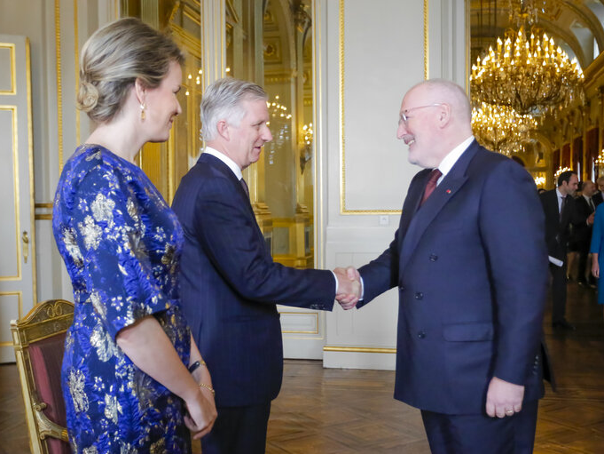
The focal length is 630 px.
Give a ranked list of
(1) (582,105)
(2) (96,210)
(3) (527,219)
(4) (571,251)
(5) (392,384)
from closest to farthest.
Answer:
(2) (96,210)
(3) (527,219)
(5) (392,384)
(4) (571,251)
(1) (582,105)

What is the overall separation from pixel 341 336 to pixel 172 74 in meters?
4.07

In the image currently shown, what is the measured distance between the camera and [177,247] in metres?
1.48

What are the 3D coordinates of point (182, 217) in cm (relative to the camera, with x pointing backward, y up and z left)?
(-189, 3, 36)

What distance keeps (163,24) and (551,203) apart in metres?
4.27

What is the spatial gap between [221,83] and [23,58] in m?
4.32

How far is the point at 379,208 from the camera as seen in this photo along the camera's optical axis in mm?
5234

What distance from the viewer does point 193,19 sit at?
5917 millimetres

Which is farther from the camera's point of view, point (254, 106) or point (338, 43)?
point (338, 43)

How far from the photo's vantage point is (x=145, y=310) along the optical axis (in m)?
1.33

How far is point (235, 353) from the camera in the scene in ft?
6.24

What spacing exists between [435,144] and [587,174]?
1942cm

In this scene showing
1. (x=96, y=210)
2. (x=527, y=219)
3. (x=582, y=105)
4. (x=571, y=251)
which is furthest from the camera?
(x=582, y=105)

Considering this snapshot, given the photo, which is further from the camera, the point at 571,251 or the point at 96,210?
the point at 571,251

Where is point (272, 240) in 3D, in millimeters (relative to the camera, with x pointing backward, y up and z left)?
(-5674, -120, 263)

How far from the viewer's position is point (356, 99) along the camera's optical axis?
523 cm

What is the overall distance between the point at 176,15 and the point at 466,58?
2740 millimetres

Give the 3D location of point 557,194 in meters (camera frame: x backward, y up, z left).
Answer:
(-6.72, 0.35, -2.73)

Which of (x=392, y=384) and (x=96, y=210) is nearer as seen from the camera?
(x=96, y=210)

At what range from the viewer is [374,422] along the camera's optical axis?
3.88 meters

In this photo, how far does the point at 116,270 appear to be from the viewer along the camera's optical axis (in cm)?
129

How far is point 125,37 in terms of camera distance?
1390mm

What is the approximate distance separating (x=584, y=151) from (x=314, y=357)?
17.2 m
